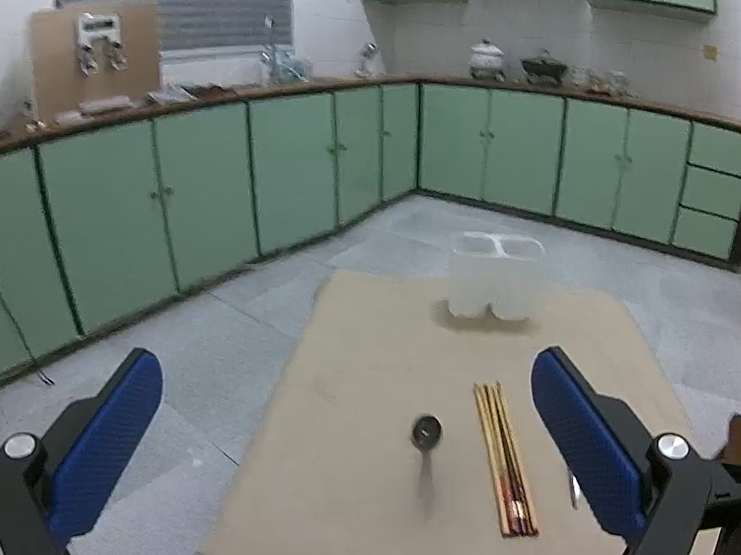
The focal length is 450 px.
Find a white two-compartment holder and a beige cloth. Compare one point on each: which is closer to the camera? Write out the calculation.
White two-compartment holder: at (496, 278), depth ≈ 68.2 cm
Beige cloth: at (382, 554), depth ≈ 33.7 cm
Depths: 33.7 < 68.2
Closer: beige cloth
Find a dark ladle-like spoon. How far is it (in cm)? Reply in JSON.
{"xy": [427, 434], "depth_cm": 47.4}
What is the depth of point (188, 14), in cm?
195.1
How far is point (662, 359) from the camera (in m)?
1.267
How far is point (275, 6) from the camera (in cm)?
236.3
